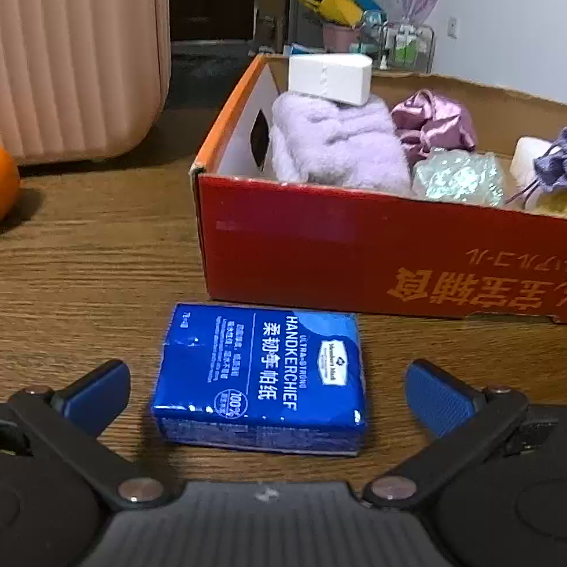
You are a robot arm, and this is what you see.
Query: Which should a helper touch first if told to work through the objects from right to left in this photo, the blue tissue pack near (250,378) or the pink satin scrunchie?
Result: the pink satin scrunchie
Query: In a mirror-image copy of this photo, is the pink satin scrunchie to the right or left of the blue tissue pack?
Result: left
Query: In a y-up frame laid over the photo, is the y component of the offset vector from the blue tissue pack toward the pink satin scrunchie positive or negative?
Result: positive
